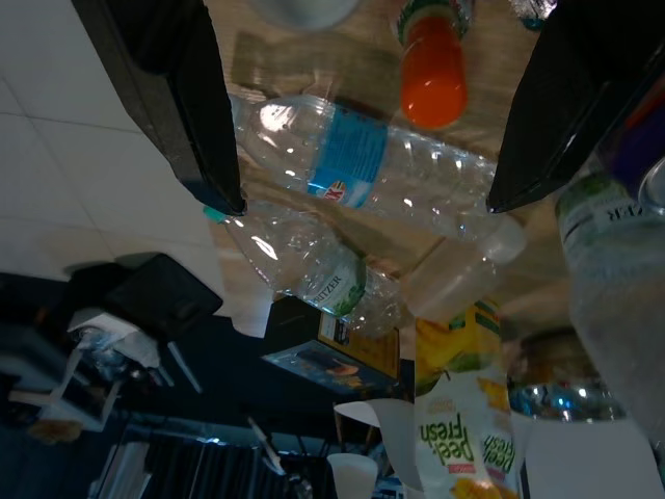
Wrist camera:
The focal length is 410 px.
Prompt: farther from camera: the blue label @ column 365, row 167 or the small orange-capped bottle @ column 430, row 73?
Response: the blue label

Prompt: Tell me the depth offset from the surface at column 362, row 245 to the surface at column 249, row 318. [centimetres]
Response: 13.5cm

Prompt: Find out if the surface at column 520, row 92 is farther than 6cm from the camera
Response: yes

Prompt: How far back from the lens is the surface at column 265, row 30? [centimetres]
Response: 23.0cm

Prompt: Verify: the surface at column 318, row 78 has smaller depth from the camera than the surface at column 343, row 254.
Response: yes

